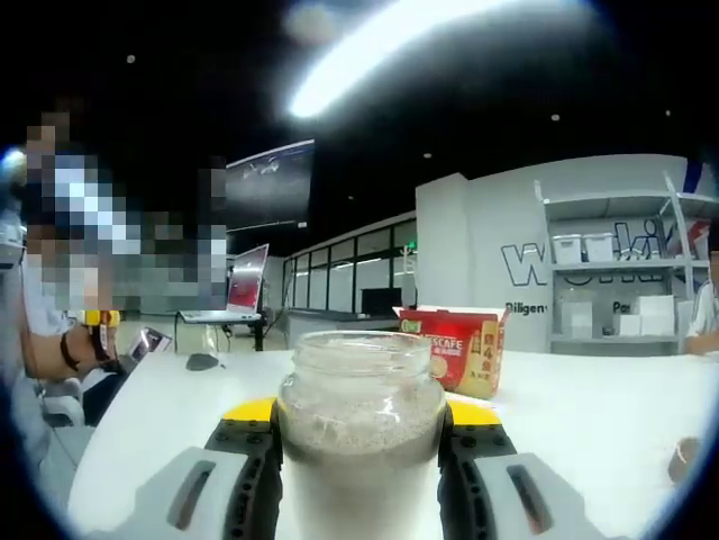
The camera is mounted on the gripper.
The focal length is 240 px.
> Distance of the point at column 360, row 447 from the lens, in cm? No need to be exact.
7 centimeters
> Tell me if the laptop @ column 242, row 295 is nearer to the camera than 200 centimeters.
yep
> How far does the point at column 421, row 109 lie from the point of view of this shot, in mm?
1671 millimeters
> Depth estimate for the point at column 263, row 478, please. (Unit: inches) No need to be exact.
2 inches
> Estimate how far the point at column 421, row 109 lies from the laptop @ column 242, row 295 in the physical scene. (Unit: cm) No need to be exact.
215 centimeters
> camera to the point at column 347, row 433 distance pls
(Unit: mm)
69 millimeters
